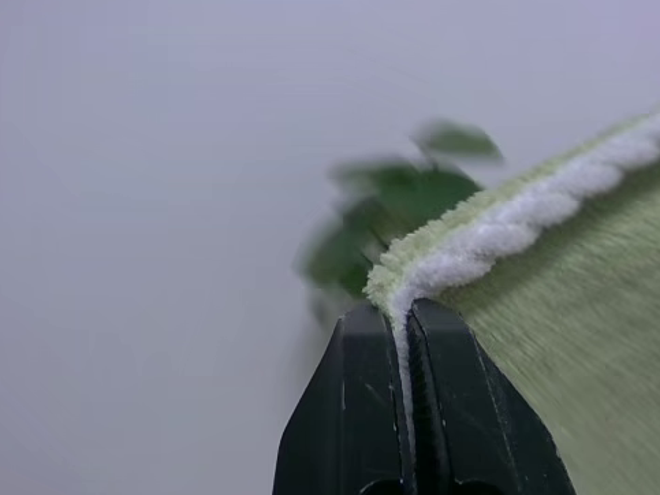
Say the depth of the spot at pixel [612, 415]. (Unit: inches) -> 4.0 in.
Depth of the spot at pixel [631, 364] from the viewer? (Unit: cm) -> 10.3 cm.
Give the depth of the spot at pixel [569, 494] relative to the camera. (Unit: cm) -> 6.0 cm.
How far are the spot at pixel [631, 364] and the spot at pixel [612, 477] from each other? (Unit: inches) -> 0.9 in.
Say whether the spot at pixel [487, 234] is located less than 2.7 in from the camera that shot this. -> No.
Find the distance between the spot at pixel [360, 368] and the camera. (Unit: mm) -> 73 mm.
